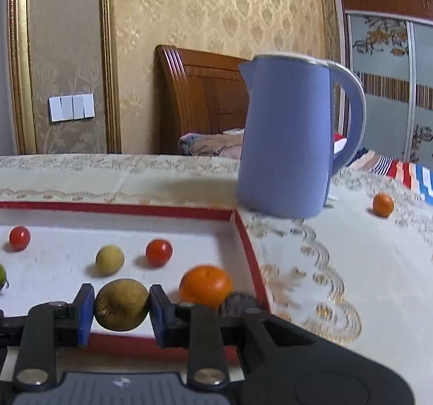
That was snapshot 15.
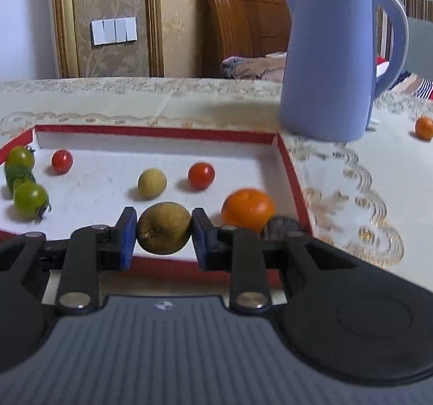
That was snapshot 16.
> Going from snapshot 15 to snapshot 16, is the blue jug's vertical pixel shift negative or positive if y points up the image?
Positive.
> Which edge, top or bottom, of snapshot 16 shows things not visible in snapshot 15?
Bottom.
